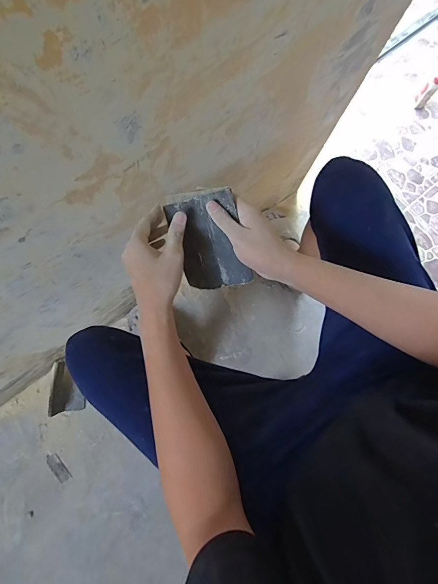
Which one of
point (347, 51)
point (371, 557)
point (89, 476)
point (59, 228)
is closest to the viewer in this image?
point (371, 557)

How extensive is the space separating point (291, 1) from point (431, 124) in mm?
1251

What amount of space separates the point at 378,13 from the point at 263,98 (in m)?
0.231

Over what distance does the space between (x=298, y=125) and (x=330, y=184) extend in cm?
19.6

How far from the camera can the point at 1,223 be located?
1.014ft

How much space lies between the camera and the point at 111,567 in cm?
84.7

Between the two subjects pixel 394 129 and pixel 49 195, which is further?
pixel 394 129

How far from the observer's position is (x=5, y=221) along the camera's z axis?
311 millimetres

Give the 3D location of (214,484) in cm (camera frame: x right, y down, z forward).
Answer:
(-0.7, 20.9, 37.9)

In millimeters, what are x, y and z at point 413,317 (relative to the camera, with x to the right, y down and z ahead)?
(227, 27, 408)

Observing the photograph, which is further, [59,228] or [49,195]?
[59,228]

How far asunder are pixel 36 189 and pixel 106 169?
8.0cm

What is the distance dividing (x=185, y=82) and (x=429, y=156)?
127.3 cm

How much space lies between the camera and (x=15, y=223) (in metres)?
0.323

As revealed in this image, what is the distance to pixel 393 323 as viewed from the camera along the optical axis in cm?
41.6

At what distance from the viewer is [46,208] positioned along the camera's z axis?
1.107 ft

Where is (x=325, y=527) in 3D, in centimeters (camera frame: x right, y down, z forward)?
(9.0, 20.1, 31.1)

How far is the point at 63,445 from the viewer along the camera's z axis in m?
0.892

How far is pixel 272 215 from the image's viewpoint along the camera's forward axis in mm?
1042

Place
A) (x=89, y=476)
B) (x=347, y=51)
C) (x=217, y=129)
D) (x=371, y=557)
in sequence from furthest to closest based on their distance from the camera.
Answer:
1. (x=89, y=476)
2. (x=347, y=51)
3. (x=217, y=129)
4. (x=371, y=557)

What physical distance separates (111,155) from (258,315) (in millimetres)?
738

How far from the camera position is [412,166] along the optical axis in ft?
4.052

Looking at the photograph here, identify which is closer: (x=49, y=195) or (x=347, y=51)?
(x=49, y=195)
